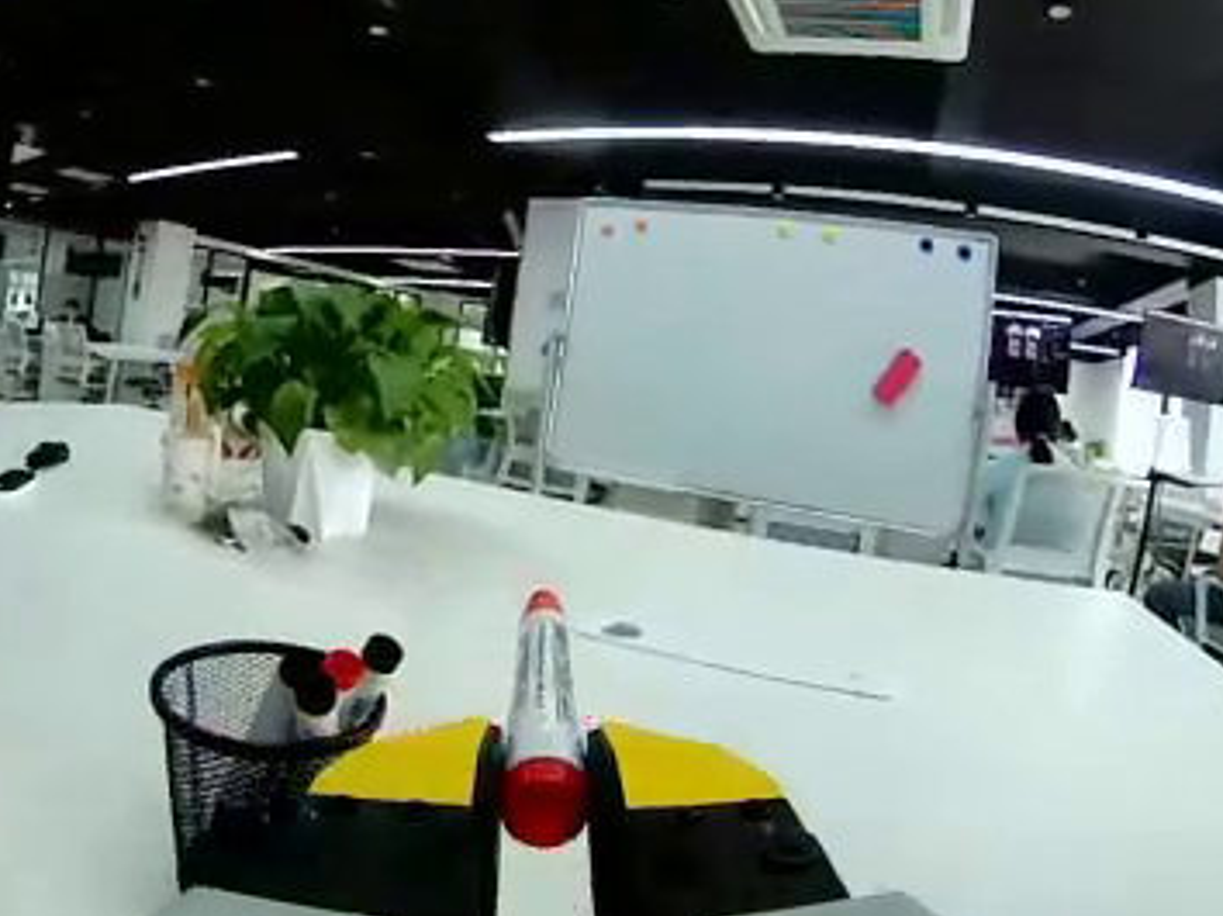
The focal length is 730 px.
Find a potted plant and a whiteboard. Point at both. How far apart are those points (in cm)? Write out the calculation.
Potted plant: at (350, 381), depth ≈ 76.3 cm
Whiteboard: at (727, 350), depth ≈ 142.2 cm
Gap across the image ≈ 60.4 cm
Depth gap = 142.2 − 76.3 = 65.9 cm
Straight-line distance = √(gap across the image² + depth gap²) = √(60.4² + 65.9²) = 89.4 cm
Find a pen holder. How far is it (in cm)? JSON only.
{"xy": [243, 782], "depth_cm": 20.4}
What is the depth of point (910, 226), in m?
1.250
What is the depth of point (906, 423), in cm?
125.1
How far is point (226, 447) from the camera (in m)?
0.895
